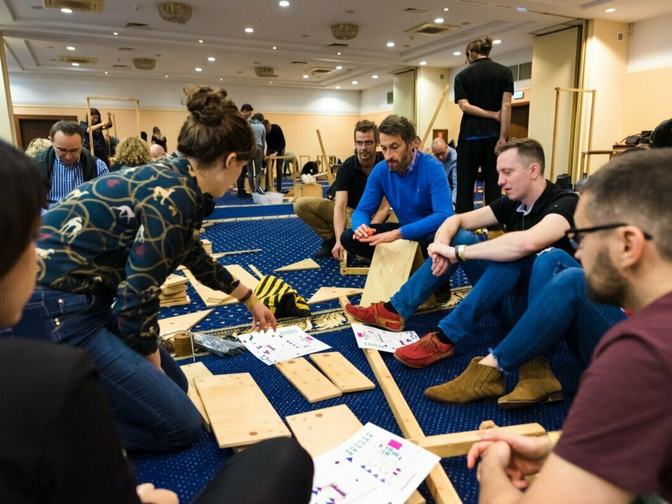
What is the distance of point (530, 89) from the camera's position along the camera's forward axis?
35.1 ft

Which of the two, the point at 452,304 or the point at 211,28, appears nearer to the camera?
the point at 452,304

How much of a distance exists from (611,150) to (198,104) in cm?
911

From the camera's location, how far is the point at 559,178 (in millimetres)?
7975

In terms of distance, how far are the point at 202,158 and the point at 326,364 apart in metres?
1.11

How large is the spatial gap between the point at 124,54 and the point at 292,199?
6.62 meters

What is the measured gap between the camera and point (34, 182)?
62cm

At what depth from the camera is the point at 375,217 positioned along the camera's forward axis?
3.51 m

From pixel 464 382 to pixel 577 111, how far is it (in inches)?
359

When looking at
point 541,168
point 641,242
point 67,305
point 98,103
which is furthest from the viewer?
point 98,103

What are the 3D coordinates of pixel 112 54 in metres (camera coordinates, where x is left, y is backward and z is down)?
(5.54, -12.26, -4.91)

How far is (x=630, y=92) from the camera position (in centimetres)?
933

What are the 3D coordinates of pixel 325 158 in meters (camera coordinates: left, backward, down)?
(0.15, -7.38, -1.42)

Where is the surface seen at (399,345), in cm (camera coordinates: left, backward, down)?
(-31, -238, 46)

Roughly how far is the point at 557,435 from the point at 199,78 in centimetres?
1714

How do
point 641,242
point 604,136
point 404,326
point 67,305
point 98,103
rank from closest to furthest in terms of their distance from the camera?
point 641,242
point 67,305
point 404,326
point 604,136
point 98,103

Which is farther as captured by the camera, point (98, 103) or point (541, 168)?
point (98, 103)

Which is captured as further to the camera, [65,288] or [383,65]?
[383,65]

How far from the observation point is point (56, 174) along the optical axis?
11.5 feet

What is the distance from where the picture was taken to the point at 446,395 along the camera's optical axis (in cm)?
188

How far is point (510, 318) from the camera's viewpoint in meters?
2.35

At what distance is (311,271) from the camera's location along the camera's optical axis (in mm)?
3867

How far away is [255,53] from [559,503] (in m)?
12.6
